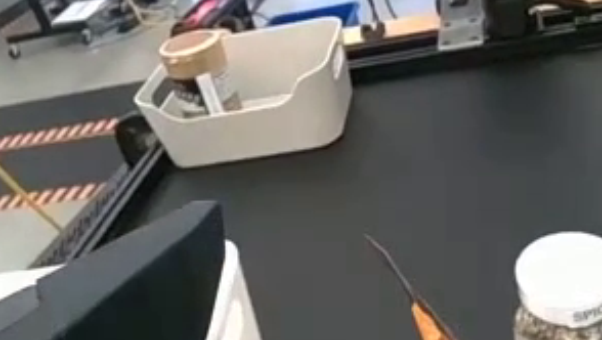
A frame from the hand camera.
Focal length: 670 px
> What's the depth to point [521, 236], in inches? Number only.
17.9
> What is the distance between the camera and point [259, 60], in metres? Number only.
0.723
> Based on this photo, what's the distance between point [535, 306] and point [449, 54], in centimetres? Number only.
47.5
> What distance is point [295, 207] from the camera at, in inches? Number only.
22.4
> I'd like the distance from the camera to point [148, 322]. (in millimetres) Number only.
84
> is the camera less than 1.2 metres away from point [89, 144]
no
